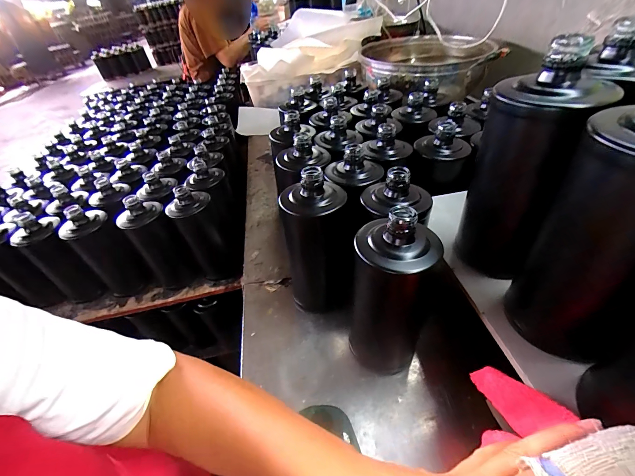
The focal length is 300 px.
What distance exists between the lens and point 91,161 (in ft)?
2.43

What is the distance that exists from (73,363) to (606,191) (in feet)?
1.18

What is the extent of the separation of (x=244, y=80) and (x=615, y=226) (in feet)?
3.07

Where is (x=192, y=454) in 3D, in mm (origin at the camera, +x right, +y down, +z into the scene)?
(-96, 166, 231)

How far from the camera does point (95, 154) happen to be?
2.457 ft

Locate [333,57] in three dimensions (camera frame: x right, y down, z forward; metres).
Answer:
(0.045, -0.520, 0.866)

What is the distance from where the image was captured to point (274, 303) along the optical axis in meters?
0.44

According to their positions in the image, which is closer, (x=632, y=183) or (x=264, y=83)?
(x=632, y=183)

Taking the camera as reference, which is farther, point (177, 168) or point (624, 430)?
point (177, 168)

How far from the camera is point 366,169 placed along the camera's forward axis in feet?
1.29

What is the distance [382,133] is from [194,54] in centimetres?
166.0

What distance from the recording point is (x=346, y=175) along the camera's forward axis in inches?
15.18

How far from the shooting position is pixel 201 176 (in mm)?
585

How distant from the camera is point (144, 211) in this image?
0.53 metres

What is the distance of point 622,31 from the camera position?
0.24 m

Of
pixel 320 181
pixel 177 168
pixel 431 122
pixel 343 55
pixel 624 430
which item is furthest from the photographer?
pixel 343 55

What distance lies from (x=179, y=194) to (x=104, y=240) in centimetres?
16.3

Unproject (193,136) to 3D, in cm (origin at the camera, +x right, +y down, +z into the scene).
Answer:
(-31.7, -25.9, 77.0)

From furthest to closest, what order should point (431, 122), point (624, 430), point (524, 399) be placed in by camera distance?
point (431, 122), point (524, 399), point (624, 430)

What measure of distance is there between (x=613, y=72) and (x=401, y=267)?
23.6 cm

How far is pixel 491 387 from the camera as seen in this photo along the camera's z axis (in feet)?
0.82

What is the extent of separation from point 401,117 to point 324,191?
11.55 inches

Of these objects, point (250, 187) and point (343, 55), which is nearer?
point (250, 187)
